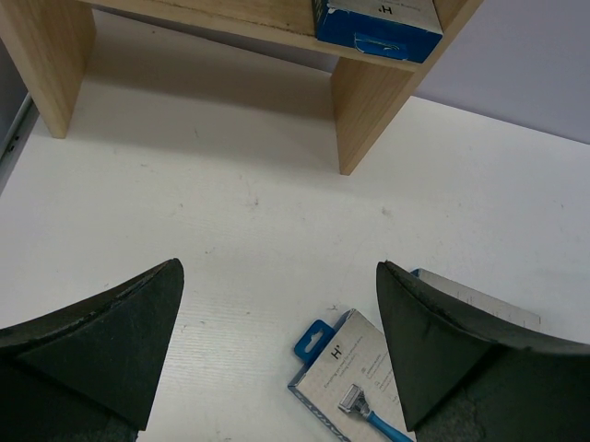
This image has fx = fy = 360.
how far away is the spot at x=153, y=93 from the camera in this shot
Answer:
51.3 cm
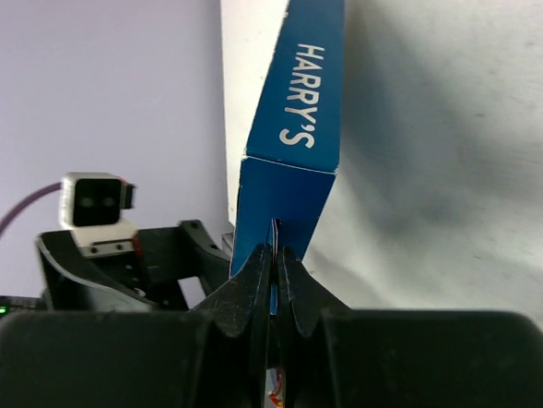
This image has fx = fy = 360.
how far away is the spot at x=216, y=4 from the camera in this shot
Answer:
60.8 cm
